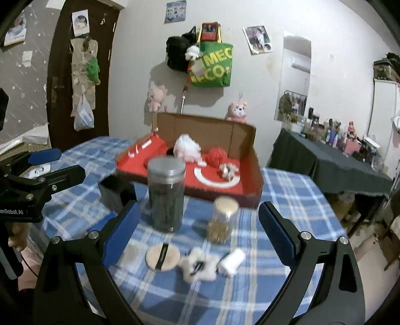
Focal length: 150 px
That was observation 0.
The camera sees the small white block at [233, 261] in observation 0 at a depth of 18.5 cm.
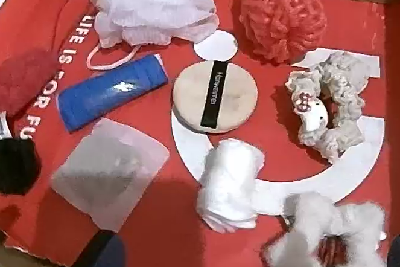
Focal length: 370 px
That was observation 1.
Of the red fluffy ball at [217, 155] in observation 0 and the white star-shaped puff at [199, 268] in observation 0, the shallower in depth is the white star-shaped puff.
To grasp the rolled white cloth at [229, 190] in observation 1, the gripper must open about 3.0 cm.
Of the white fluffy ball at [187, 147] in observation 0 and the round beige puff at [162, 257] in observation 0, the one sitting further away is the white fluffy ball.
